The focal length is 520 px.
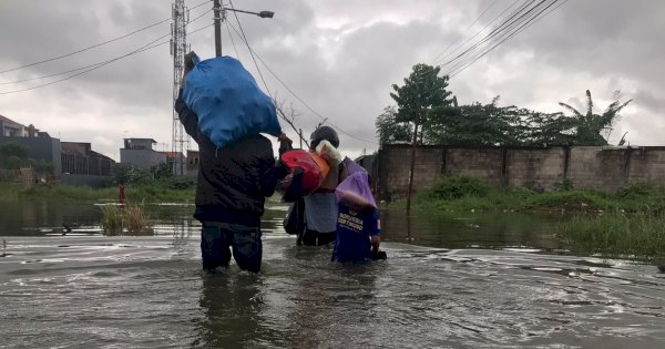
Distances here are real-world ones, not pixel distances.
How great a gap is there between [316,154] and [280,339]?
121 inches

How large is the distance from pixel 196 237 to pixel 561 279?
572 cm

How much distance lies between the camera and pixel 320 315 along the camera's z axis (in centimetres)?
348

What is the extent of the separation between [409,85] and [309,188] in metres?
34.4

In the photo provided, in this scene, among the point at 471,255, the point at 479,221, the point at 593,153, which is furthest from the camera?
the point at 593,153

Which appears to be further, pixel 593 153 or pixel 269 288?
pixel 593 153

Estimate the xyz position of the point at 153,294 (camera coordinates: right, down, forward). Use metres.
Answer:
(-1.40, 0.94, 4.04)

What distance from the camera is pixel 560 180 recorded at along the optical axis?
25312mm

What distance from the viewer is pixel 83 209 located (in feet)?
56.6

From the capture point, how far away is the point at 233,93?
4301 mm

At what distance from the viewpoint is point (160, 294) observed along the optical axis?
4039 millimetres

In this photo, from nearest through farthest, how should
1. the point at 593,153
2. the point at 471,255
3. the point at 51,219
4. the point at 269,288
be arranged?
the point at 269,288, the point at 471,255, the point at 51,219, the point at 593,153

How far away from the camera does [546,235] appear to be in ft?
34.2

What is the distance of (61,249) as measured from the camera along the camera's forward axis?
21.6 feet

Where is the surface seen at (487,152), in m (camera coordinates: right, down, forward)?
(7.86, -1.13, 26.19)

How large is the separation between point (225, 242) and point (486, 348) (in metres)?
2.48

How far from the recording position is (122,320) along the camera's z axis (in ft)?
10.6

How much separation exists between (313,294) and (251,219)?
2.85 feet

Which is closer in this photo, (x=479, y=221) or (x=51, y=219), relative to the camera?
(x=51, y=219)

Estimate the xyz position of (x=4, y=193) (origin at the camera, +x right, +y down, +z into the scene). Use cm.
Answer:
(-1615, 93, 2541)

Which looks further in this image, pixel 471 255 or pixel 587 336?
pixel 471 255

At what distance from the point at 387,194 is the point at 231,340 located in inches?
919

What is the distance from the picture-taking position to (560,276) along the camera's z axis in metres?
5.36
